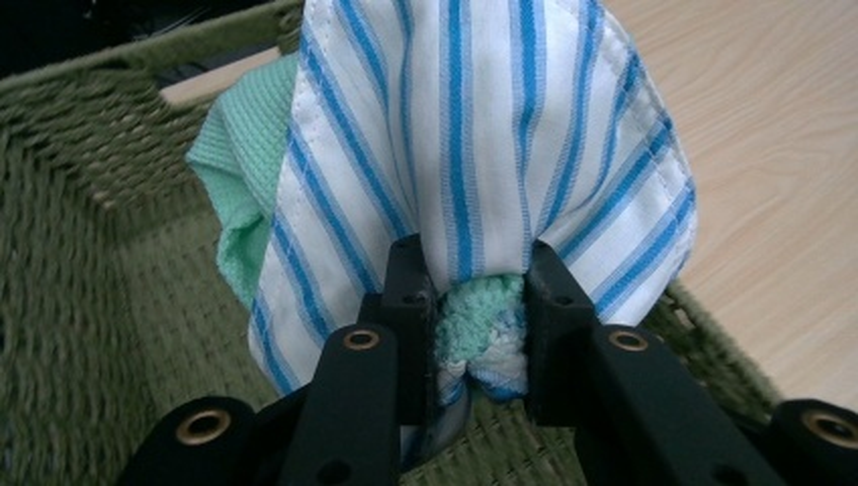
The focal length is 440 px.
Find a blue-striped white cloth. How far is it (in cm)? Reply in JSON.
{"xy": [484, 138], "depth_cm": 8.3}
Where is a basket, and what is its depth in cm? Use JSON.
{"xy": [124, 316], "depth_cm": 28.7}
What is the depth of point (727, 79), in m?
0.400
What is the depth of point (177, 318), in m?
0.294
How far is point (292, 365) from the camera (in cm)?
11.7
